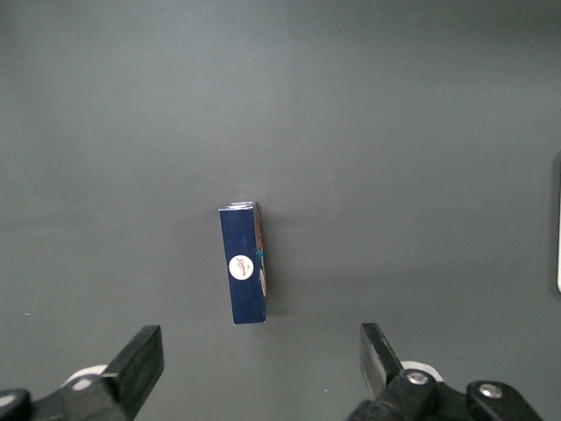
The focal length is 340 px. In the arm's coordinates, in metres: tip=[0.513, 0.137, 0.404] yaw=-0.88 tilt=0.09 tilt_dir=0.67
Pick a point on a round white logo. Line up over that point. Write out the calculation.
Round white logo: at (243, 274)
Where the gripper would land: (273, 228)
Gap right in the picture ≈ -0.039 m
Gap up in the picture ≈ -0.047 m
Picture right, in the arm's axes = (cos(yaw), sin(yaw)) = (cos(-0.88), sin(-0.88)) = (0.637, -0.771)
Picture up, in the arm's axes = (-sin(yaw), cos(yaw)) = (0.771, 0.637)
Move = gap right × picture right + gap up × picture up = -0.039 × (0.637, -0.771) + (-0.047) × (0.771, 0.637) = (-0.061, 0.000) m
Target = tip + move = (0.513, 0.137) + (-0.061, 0.000) = (0.452, 0.137) m
Length of the move = √((-0.061)² + 0.000²) = 0.061 m
Lined up already (within 0.02 m)? 0.061 ≥ 0.02, so no
